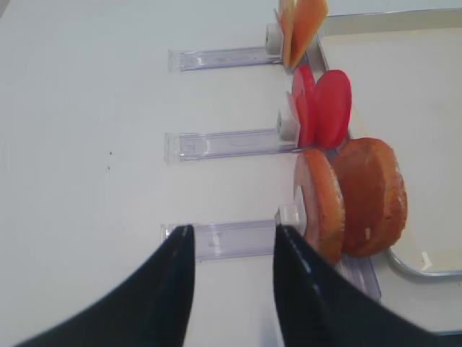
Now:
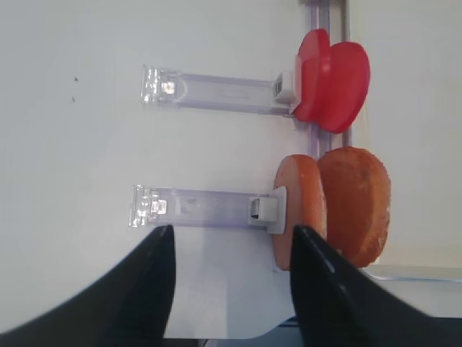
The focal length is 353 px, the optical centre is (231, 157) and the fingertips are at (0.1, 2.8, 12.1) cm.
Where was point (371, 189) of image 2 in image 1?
[375, 156]
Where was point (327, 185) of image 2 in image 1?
[340, 177]
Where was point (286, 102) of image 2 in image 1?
[290, 138]
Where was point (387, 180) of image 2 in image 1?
[388, 148]
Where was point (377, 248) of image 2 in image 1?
[400, 208]
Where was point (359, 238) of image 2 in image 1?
[379, 203]
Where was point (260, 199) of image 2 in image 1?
[282, 207]
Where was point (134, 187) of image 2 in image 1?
[162, 226]
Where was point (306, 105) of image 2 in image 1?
[304, 126]
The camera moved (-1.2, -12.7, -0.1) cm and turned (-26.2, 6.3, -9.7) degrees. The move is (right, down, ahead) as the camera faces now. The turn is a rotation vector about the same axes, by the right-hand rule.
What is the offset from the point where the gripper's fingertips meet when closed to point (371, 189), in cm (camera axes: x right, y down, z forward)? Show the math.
In image 1: (375, 156)
Lens distortion: small
With the camera's turn undone = (375, 156) rotated by (26.2, -6.3, 9.7) degrees = (355, 10)
Disparity in y = 10 - 189 = -179 px
Pixels from centre = 10 - 157 = -147 px
Depth = (focal length · move down - pixels from centre · move ahead) / disparity = (353 · (-12.7) - (-147) · (-0.1)) / (-179) = (-4483.1 - 14.7) / (-179) = -4497.8 / (-179) = 25.1 cm
Right of the camera = (x - centre x) · depth / focal length = (371 - 231) · 25.1 / 353 = 10.0 cm
Down from the camera = (y - centre y) · depth / focal length = (189 - 157) · 25.1 / 353 = 2.3 cm
Offset = (right, down, depth) - fingertips = (10.0, 2.3, 25.1) - (0.1, 2.8, 12.1) = (9.9, -0.5, 13.0) cm
Between the fingers? no
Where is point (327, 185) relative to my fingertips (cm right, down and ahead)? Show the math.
In image 1: (340, 177)
Lens distortion: small
With the camera's turn undone = (340, 177) rotated by (26.2, -6.3, 9.7) degrees = (314, 27)
Disparity in y = 27 - 185 = -158 px
Pixels from centre = 27 - 157 = -130 px
Depth = (focal length · move down - pixels from centre · move ahead) / disparity = (353 · (-12.7) - (-130) · (-0.1)) / (-158) = (-4483.1 - 13) / (-158) = -4496.1 / (-158) = 28.5 cm
Right of the camera = (x - centre x) · depth / focal length = (327 - 231) · 28.5 / 353 = 7.8 cm
Down from the camera = (y - centre y) · depth / focal length = (185 - 157) · 28.5 / 353 = 2.3 cm
Offset = (right, down, depth) - fingertips = (7.8, 2.3, 28.5) - (0.1, 2.8, 12.1) = (7.7, -0.5, 16.4) cm
Between the fingers? no
